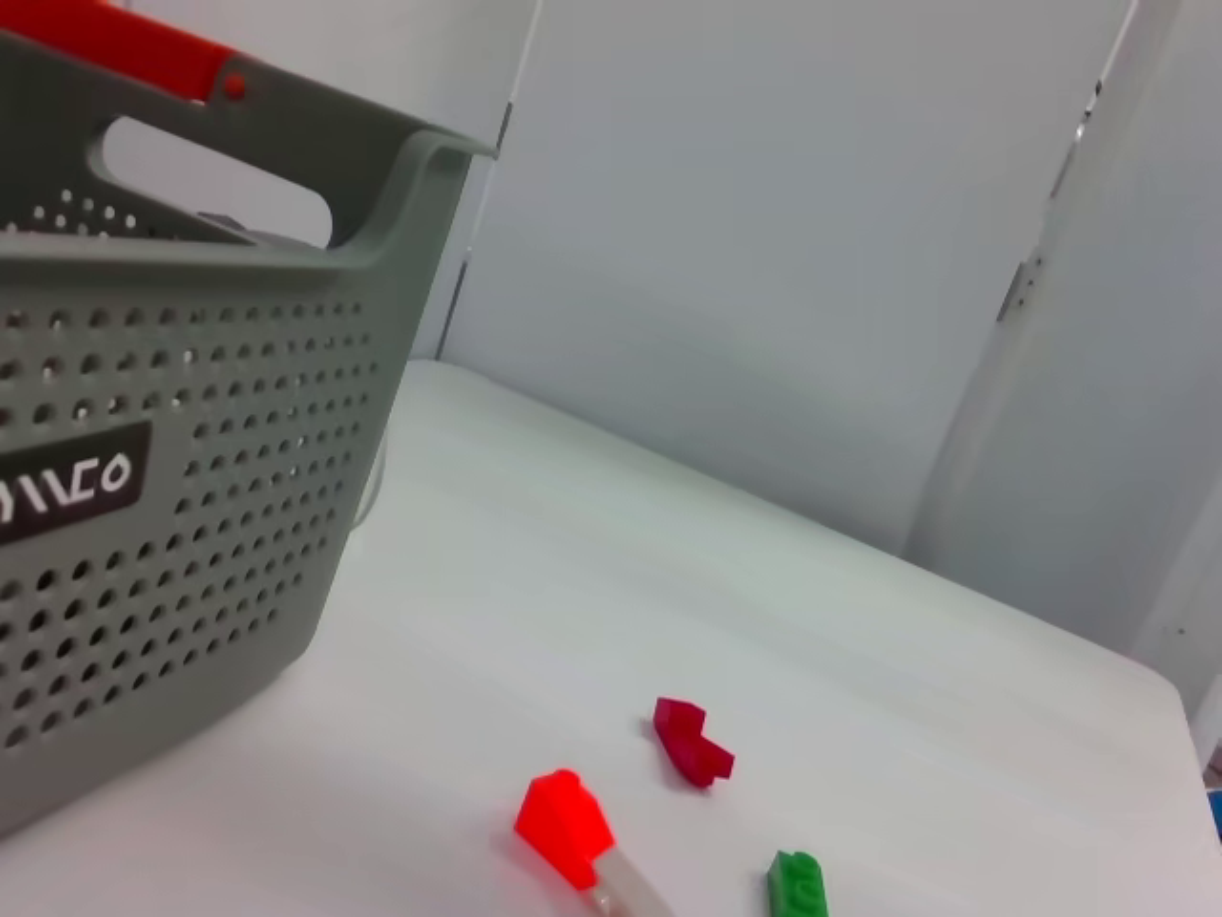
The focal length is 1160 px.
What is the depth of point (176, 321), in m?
0.265
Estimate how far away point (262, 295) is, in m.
0.290
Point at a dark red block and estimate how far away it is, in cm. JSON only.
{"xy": [692, 742], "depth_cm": 44.6}
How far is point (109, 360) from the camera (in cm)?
25.1
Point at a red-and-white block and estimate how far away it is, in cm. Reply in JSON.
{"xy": [568, 828], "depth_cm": 35.6}
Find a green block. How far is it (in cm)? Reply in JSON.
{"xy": [800, 885], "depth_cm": 37.6}
